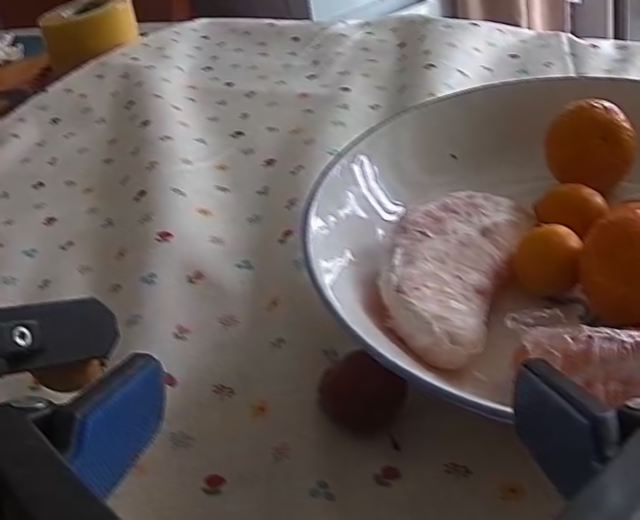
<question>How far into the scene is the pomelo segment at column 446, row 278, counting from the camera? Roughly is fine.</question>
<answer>23 centimetres</answer>
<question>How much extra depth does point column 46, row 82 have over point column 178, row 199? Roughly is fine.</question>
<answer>21 centimetres</answer>
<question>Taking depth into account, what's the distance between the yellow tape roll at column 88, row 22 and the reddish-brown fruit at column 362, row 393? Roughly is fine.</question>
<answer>42 centimetres</answer>
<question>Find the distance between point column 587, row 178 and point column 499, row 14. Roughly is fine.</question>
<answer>102 centimetres</answer>
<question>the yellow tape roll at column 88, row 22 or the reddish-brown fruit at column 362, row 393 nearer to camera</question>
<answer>the reddish-brown fruit</answer>
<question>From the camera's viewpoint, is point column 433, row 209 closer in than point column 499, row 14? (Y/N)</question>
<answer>Y</answer>
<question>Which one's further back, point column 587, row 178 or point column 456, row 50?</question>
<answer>point column 456, row 50</answer>
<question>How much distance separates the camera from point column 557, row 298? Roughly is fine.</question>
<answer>24 centimetres</answer>
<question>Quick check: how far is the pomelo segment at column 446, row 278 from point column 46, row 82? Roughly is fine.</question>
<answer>43 centimetres</answer>
